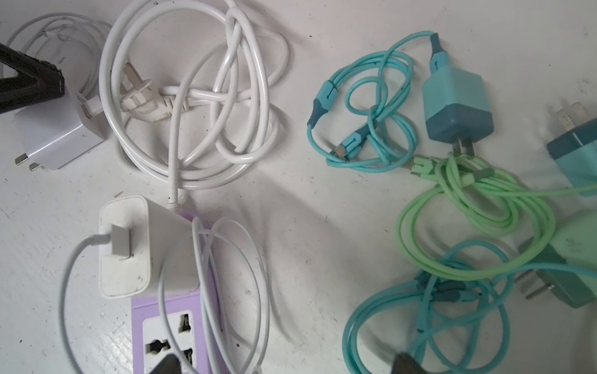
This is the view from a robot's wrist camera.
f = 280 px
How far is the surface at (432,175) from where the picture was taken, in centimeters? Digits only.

22

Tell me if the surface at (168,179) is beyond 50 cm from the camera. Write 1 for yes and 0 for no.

0

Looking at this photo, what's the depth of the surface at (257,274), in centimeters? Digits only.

21

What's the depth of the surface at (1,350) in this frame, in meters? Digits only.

0.20

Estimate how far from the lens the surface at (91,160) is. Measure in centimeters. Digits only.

25

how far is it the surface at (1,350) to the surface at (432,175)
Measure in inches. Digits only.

14

